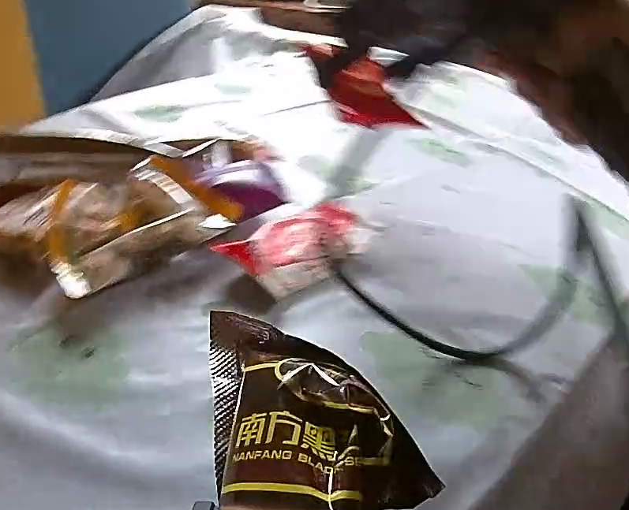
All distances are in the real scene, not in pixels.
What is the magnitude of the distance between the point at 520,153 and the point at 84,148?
389mm

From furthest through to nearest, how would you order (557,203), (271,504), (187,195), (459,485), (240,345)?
1. (557,203)
2. (187,195)
3. (459,485)
4. (240,345)
5. (271,504)

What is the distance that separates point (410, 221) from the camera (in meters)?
0.31

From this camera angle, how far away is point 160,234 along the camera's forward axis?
0.778 ft

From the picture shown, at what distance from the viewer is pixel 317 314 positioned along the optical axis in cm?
22.9

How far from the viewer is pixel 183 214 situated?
0.25 m

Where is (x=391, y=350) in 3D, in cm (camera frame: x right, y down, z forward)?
(3.4, 4.2, 21.3)

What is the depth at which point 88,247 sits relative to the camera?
231mm

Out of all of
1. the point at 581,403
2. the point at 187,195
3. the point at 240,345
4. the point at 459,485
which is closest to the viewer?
the point at 240,345

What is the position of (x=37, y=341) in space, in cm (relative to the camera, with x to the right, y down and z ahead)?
(-13.0, 3.4, 20.0)

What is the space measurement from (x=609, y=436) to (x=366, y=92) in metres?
0.22

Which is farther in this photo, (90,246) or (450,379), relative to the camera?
(90,246)

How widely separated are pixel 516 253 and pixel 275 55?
68.5 cm

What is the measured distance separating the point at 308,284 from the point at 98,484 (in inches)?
5.40

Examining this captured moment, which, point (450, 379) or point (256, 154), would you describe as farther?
point (256, 154)

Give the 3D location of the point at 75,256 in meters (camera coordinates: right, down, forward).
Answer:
(-0.120, -0.005, 0.227)

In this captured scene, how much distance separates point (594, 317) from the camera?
25.0cm

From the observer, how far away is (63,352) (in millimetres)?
195

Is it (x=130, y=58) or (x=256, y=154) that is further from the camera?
(x=130, y=58)

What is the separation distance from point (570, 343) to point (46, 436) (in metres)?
0.25

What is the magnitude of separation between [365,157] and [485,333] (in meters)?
0.21

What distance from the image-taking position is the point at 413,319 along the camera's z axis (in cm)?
23.1

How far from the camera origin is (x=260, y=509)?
91 mm
